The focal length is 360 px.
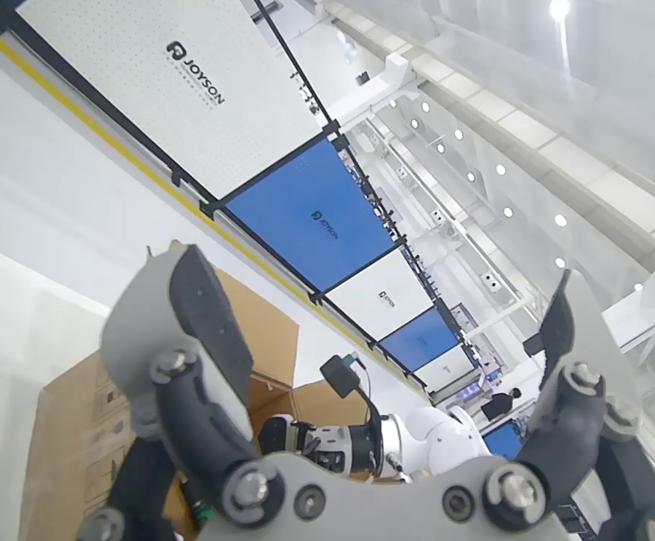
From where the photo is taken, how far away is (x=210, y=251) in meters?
2.469

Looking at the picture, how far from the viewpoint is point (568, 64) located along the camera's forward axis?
470.0cm

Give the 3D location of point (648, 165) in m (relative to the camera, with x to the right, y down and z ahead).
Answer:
(4.762, -1.564, 4.422)

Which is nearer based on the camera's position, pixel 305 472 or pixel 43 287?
pixel 305 472

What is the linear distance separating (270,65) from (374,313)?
2884 millimetres

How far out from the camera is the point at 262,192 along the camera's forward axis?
2774 millimetres

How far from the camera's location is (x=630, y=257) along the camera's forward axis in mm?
4729

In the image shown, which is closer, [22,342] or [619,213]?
[22,342]

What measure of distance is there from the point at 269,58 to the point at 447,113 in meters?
6.458

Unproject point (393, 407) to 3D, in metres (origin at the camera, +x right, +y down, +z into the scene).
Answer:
(0.768, 1.593, 4.076)

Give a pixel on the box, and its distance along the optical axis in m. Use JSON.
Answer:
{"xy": [80, 396], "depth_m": 0.417}

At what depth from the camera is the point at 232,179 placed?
2.645 m

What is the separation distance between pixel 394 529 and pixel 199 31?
8.123ft

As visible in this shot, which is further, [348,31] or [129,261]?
[348,31]

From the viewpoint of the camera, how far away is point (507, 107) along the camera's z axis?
616.1 centimetres

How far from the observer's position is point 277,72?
2.217m

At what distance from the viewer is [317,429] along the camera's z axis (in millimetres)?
480

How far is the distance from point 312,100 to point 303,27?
7.576 meters
